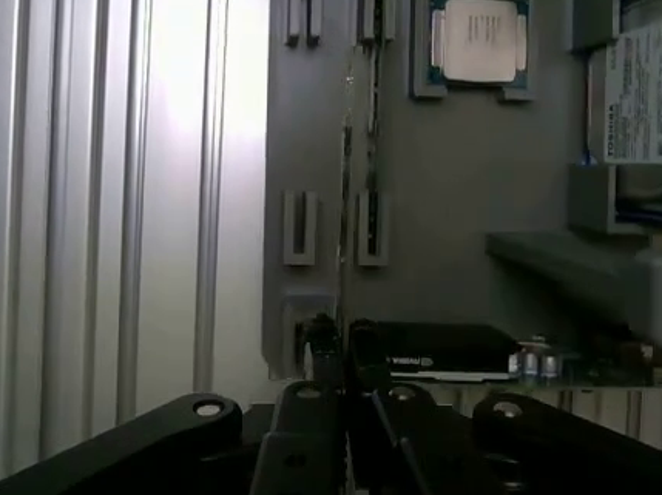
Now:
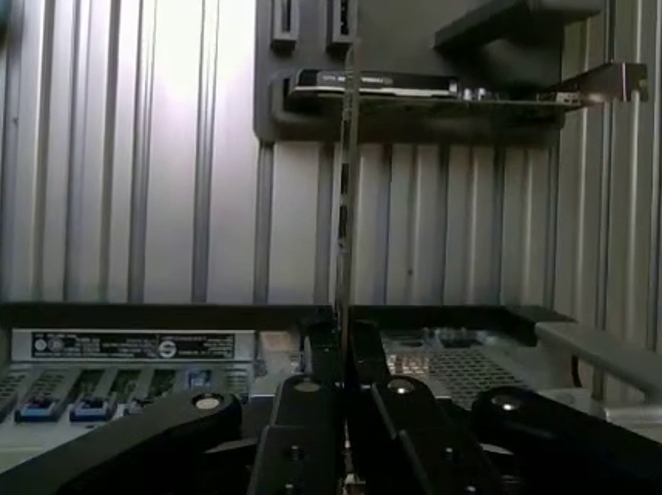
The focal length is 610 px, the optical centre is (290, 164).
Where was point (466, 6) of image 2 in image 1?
[527, 197]
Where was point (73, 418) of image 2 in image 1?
out of view
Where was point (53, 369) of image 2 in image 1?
out of view
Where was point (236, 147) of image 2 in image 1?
[240, 373]
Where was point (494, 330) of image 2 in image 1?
out of view
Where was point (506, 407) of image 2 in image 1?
on the gripper
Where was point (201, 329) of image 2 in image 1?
out of view
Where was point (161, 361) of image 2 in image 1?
out of view
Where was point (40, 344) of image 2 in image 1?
out of view
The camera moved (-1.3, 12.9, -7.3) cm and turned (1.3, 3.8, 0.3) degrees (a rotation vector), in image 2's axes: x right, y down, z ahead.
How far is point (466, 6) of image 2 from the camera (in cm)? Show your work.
Same point in image 1: (527, 197)
Lens distortion: small
With the camera's turn undone = (527, 197) rotated by (-1.3, -3.8, -0.3) degrees = (482, 209)
Disparity in y = 209 - 6 = 203 px
Pixels from centre = 209 - 164 = 45 px
Depth = (focal length · move down - pixels from centre · move ahead) / disparity = (610 · 12.9 - 45 · (-7.3)) / 203 = (7869 - (-328.5)) / 203 = 8197.5 / 203 = 40.4 cm
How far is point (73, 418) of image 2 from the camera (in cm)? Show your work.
Same point in image 1: out of view, so can't triangulate
Depth ≈ 23.1 cm
